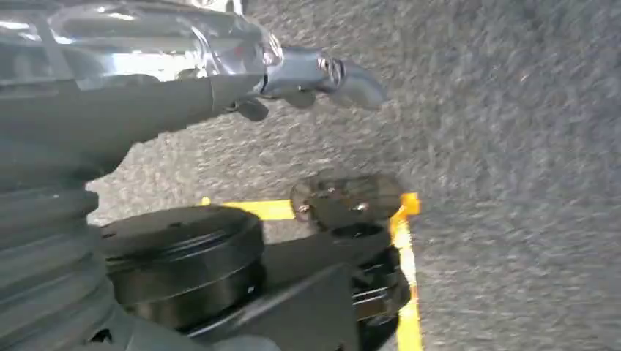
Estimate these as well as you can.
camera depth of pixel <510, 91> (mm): 278
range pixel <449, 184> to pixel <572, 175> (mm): 102
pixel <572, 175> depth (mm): 274
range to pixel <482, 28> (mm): 276
